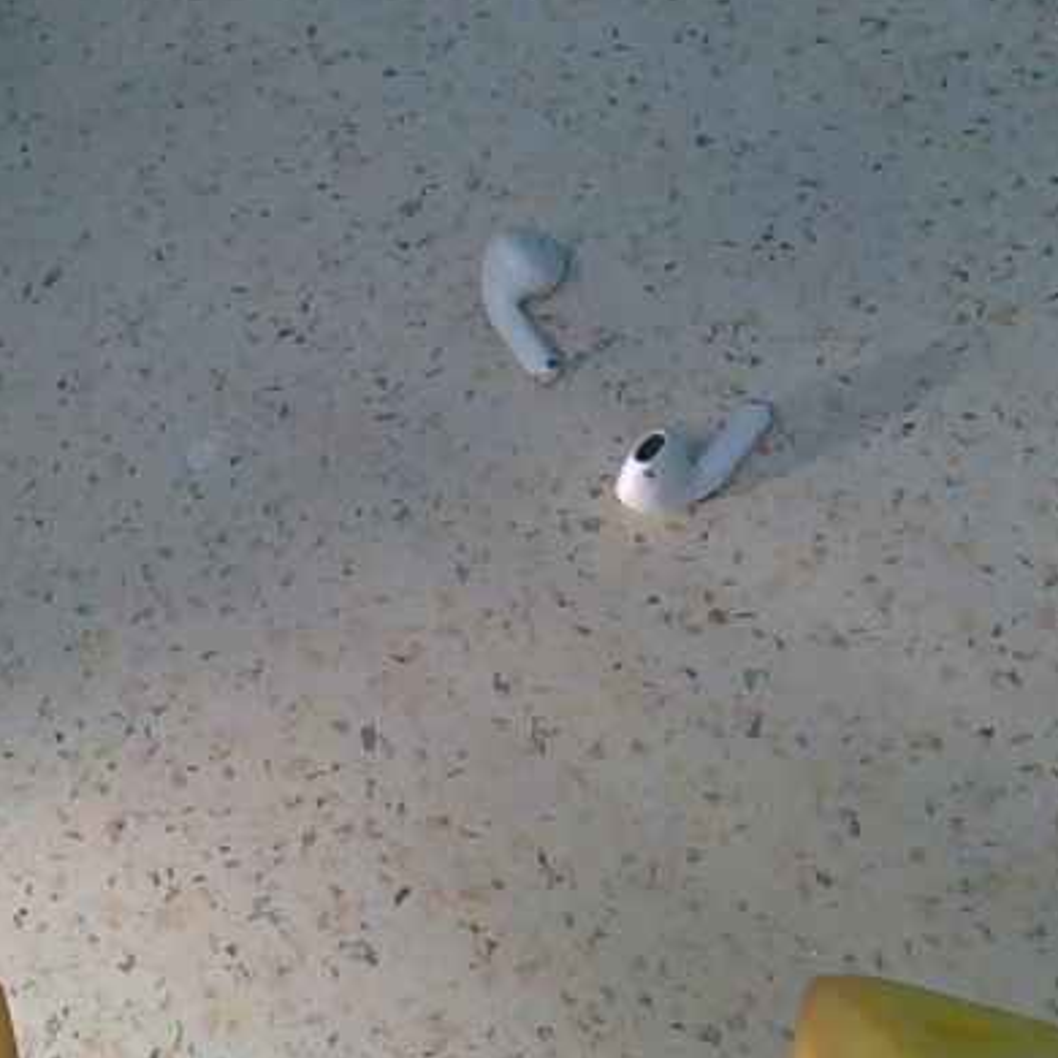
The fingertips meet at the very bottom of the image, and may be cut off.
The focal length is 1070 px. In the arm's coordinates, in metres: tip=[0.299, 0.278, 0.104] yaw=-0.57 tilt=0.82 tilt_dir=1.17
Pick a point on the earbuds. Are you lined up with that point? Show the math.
Earbuds: pixel (524, 291)
Spot straight below the gripper: (503, 1028)
Gap right in the picture ≈ 0.012 m
Gap up in the picture ≈ 0.139 m
Picture right, in the arm's axes = (cos(yaw), sin(yaw)) = (cos(-0.57), sin(-0.57)) = (0.842, -0.540)
Picture up, in the arm's axes = (-sin(yaw), cos(yaw)) = (0.540, 0.842)
Move = gap right * picture right + gap up * picture up = 0.012 * (0.842, -0.540) + 0.139 * (0.540, 0.842) = (0.085, 0.111) m
Goal = tip + move = (0.299, 0.278) + (0.085, 0.111) = (0.384, 0.389) m
Length of the move = sqrt(0.085^2 + 0.111^2) = 0.140 m
Lined up (within 0.02 m)? 0.140 >= 0.02, so no
